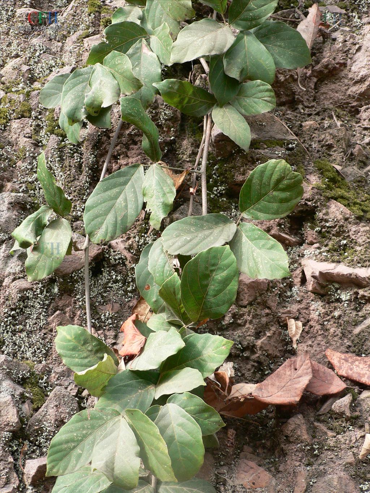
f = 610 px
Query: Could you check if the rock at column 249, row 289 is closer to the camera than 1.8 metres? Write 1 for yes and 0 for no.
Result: 1
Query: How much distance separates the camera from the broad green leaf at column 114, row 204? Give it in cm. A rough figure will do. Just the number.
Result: 72
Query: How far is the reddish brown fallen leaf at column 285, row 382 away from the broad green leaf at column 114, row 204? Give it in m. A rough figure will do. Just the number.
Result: 0.29
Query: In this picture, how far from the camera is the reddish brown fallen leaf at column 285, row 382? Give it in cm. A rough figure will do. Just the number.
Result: 71
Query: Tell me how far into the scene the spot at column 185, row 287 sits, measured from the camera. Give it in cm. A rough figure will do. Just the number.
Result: 66
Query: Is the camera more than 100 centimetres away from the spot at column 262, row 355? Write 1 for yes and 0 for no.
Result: 0
